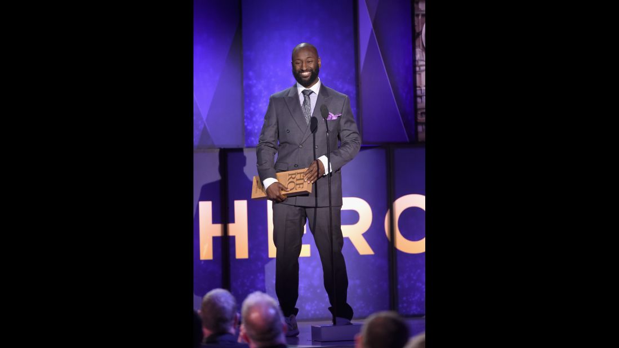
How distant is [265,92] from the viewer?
1093 centimetres

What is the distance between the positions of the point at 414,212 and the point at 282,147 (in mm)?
2313

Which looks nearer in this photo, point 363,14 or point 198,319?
point 198,319

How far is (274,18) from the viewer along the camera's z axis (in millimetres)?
10984

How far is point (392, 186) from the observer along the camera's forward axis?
11.0 m

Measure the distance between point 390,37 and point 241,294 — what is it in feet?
7.95

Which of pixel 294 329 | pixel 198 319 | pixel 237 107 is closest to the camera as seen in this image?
pixel 198 319

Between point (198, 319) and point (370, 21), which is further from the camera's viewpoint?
point (370, 21)

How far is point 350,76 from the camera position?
36.2 feet

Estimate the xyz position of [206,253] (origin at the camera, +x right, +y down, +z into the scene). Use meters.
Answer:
(-0.81, 0.63, 10.67)

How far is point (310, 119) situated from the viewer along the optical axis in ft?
29.3

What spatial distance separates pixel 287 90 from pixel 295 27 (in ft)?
6.24

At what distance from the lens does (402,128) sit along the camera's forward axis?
11062 mm

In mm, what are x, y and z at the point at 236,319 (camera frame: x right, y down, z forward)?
(-382, 763, 7090)

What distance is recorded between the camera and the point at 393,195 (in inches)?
434

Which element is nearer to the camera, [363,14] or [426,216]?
[426,216]

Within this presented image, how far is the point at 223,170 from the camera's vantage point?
35.6 ft

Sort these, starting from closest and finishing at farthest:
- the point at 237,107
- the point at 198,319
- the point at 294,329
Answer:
the point at 198,319, the point at 294,329, the point at 237,107

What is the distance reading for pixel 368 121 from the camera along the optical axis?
433 inches

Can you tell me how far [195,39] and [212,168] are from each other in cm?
105

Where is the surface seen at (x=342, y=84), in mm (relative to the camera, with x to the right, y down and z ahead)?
(267, -731, 11023)

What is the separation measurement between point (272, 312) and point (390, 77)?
18.0 feet

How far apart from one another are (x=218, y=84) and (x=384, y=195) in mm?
1622
